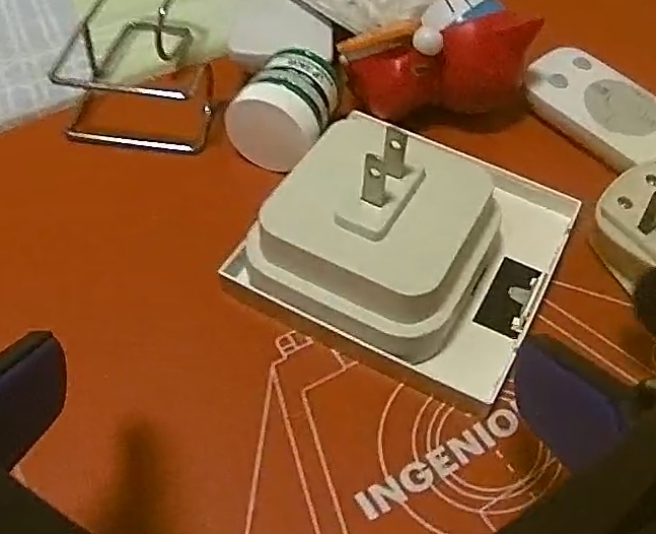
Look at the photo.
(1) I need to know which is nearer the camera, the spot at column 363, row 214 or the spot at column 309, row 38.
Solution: spot at column 363, row 214
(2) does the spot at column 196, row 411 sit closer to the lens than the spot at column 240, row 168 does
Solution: Yes.
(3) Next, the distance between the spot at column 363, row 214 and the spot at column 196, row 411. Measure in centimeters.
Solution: 7.1
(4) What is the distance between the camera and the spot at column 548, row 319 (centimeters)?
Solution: 22.7
